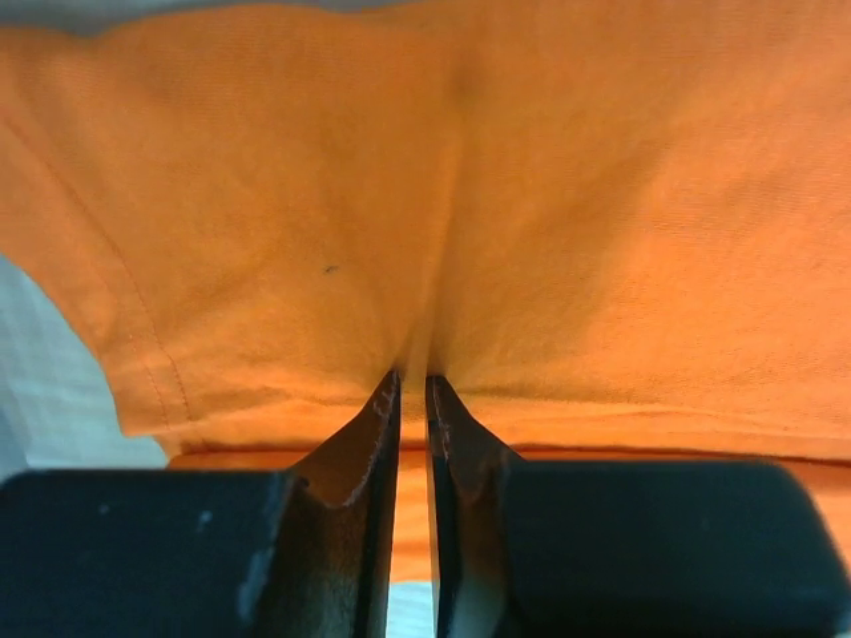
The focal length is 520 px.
(1) Give the horizontal offset in the image from the fingertips to the orange cloth at [568, 206]. Tell me briefly.
Solution: From here, 3.4 cm right.
(2) Estimate the distance from the camera to the orange cloth at [568, 206]. Tell me briefly.
Solution: Approximately 11.4 cm.
